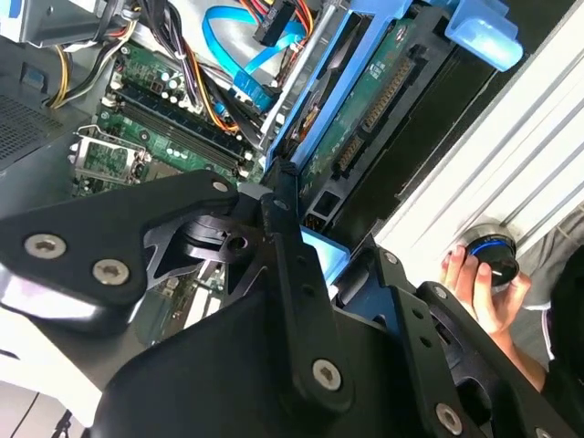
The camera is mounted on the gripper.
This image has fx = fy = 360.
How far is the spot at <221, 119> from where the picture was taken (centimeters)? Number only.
34.1
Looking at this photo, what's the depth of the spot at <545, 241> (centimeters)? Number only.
63.3
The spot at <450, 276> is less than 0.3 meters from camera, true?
no
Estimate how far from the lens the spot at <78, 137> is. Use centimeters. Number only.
36.2
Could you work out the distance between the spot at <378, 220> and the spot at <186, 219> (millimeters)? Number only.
66
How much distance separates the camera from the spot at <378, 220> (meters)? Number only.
0.126
